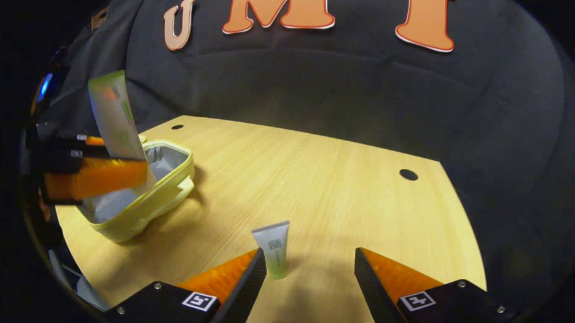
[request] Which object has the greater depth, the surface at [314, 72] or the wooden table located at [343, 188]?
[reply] the surface at [314, 72]
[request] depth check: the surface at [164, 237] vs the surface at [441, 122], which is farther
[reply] the surface at [441, 122]
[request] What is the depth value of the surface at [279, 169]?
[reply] 46.4cm
